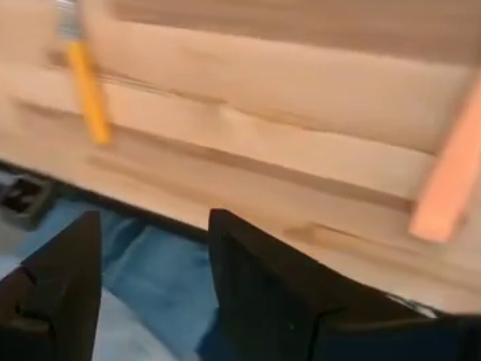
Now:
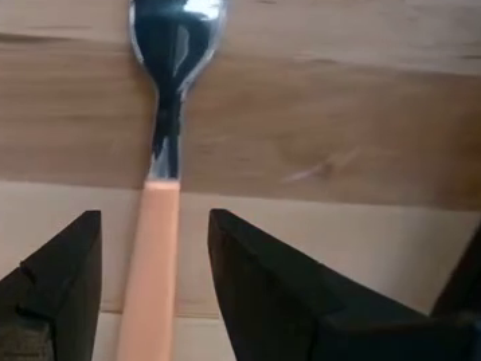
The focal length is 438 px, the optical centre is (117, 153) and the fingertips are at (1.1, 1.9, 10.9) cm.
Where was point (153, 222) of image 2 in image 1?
out of view
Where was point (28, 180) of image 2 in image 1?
[392, 56]
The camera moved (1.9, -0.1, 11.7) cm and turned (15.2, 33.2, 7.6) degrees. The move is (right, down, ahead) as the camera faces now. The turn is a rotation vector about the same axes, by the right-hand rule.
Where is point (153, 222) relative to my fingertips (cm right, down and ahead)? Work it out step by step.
In image 1: out of view, so can't triangulate
Estimated depth ≈ 14.0 cm
Right of the camera = (x - centre x) * depth / focal length = (153 - 117) * 14.0 / 438 = 1.2 cm
Down from the camera = (y - centre y) * depth / focal length = (222 - 153) * 14.0 / 438 = 2.2 cm
From the fingertips = (right, down, depth) - fingertips = (1.2, 2.2, 14.0) - (1.1, 1.9, 10.9) = (0.1, 0.3, 3.1) cm
Between the fingers? no
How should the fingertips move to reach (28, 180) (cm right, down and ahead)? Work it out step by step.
In image 1: (392, 56)
Lens distortion: small
With the camera's turn undone = (392, 56) rotated by (-15.2, -33.2, -7.6) degrees = (100, 168)
Parallax in x = 100 - 28 = 72 px
Pixels from centre = 100 - 117 = -17 px
Depth = (focal length * move right - pixels from centre * move ahead) / parallax = (438 * 1.9 - (-17) * 11.7) / 72 = (832.2 - (-198.9)) / 72 = 1031.1 / 72 = 14.3 cm
Right of the camera = (x - centre x) * depth / focal length = (28 - 117) * 14.3 / 438 = -2.9 cm
Down from the camera = (y - centre y) * depth / focal length = (180 - 153) * 14.3 / 438 = 0.9 cm
From the fingertips = (right, down, depth) - fingertips = (-2.9, 0.9, 14.3) - (1.1, 1.9, 10.9) = (-4.0, -1.0, 3.4) cm
Between the fingers? no
